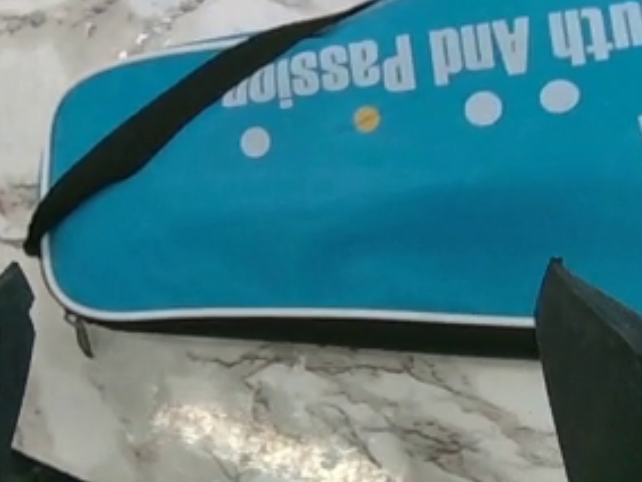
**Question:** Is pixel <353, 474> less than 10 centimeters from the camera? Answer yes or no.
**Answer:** No.

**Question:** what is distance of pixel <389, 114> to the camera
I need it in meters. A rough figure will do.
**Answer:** Around 0.29 meters.

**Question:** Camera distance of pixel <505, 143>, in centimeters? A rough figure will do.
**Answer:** Around 28 centimeters.

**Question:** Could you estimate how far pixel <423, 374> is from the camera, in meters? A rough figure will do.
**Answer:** It's roughly 0.32 meters from the lens.

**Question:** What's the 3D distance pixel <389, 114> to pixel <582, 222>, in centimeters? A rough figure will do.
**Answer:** approx 7 centimeters

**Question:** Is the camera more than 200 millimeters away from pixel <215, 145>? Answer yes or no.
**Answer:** Yes.

